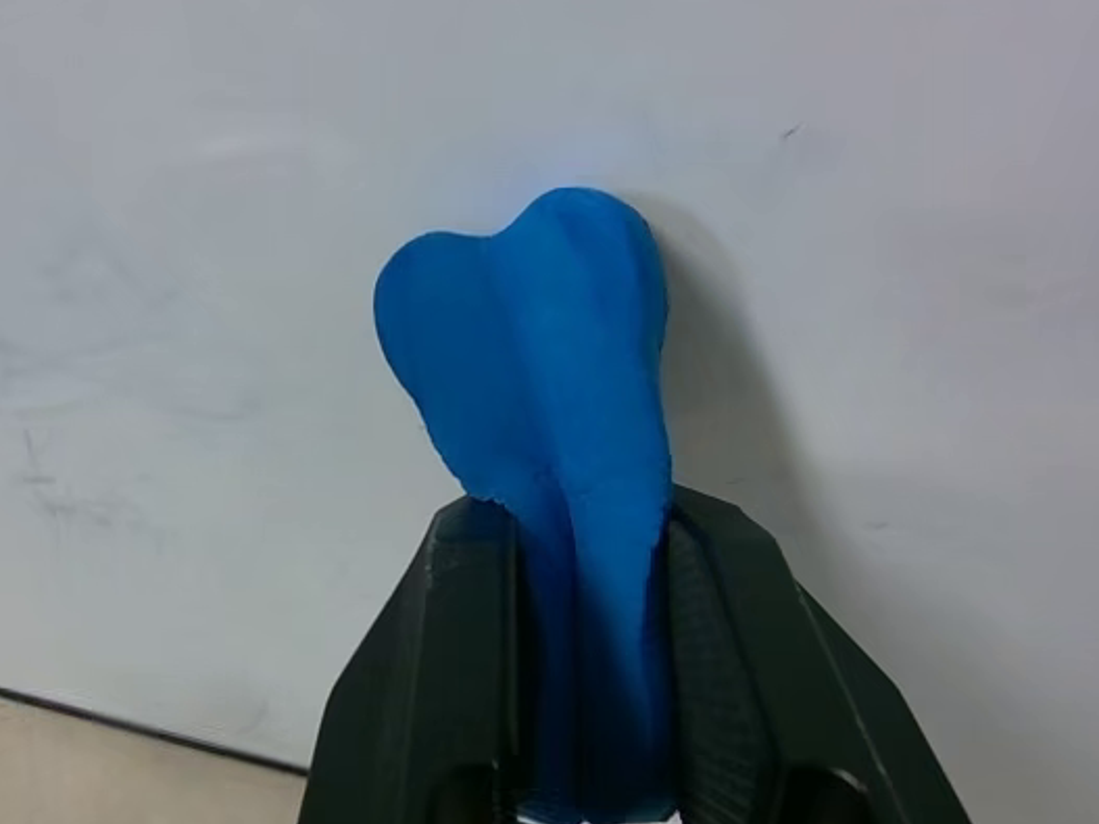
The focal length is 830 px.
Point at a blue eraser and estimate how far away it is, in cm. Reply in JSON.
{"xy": [522, 332], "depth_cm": 9.3}
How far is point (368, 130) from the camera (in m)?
0.102
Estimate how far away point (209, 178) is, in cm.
11.0
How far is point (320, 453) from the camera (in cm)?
13.2
